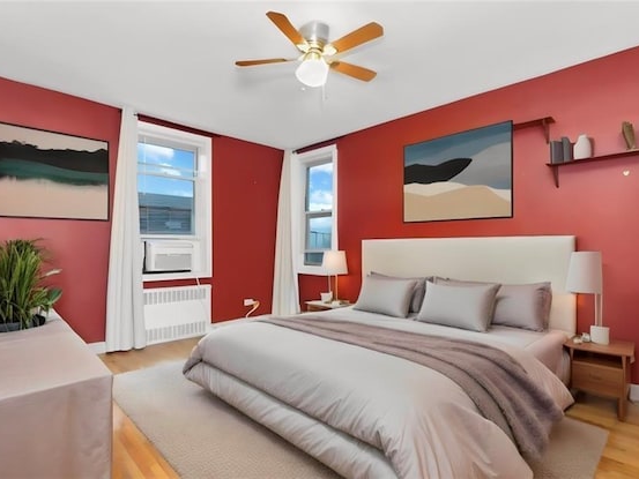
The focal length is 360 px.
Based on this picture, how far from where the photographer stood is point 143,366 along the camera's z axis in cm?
347

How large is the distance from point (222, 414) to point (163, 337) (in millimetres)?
2178

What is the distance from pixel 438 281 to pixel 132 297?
3.20 metres

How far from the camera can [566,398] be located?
7.29 feet

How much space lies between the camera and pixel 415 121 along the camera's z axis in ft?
13.3

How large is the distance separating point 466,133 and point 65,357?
12.2 ft

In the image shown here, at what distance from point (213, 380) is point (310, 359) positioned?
3.18ft

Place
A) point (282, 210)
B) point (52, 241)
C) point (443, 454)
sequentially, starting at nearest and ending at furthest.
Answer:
point (443, 454) < point (52, 241) < point (282, 210)

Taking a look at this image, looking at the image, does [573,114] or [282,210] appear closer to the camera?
[573,114]

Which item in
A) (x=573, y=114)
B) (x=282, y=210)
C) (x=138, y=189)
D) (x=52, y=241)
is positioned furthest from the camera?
(x=282, y=210)

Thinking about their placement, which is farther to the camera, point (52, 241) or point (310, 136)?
point (310, 136)

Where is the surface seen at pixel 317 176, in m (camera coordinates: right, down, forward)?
(-0.03, -0.98, 5.52)

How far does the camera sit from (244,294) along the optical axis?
5127mm

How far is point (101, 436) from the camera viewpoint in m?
1.59

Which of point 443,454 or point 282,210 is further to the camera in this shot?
point 282,210

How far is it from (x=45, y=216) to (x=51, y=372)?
2.48 m

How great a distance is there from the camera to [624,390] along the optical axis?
238 centimetres

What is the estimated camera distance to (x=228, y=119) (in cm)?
429

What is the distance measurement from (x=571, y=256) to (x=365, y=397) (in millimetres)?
2110

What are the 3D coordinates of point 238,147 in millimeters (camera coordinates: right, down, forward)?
(-1139, -1303, 5064)

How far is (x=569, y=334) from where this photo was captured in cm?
285

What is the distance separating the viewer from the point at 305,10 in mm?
2313

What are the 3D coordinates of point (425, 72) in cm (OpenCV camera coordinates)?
(92, -144, 309)
